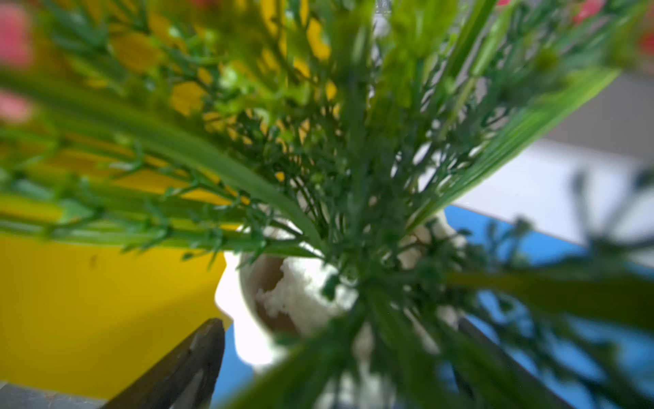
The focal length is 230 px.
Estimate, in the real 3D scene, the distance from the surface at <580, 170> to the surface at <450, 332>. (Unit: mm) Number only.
352

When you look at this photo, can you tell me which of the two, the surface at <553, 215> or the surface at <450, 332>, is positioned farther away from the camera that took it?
surface at <553, 215>

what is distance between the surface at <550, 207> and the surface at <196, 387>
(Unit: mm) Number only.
451

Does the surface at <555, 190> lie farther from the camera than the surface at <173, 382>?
yes

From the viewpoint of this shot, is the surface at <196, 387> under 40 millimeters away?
no

